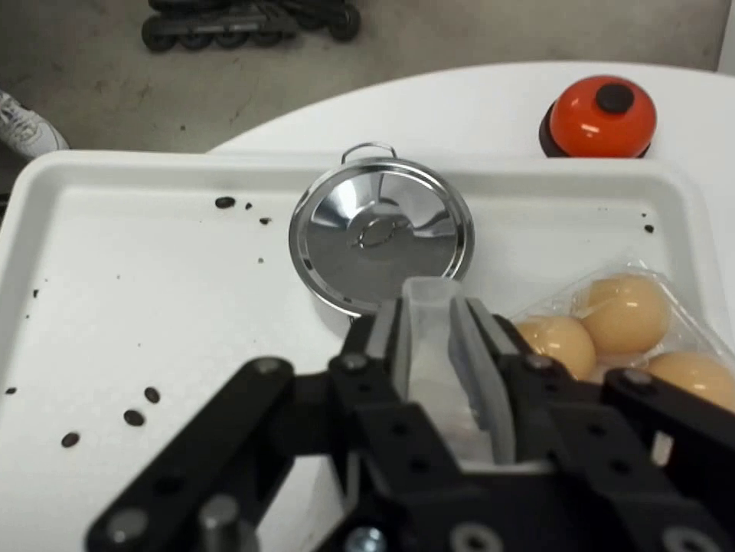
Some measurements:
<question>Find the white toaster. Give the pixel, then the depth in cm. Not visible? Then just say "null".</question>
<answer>null</answer>
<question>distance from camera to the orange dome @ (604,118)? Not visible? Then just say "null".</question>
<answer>37.9 cm.</answer>
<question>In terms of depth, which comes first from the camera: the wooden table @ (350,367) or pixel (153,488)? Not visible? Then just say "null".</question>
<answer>null</answer>
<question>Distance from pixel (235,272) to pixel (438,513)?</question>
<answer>approx 31.7 cm</answer>
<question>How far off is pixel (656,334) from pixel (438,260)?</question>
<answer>Somewhere around 11.6 cm.</answer>
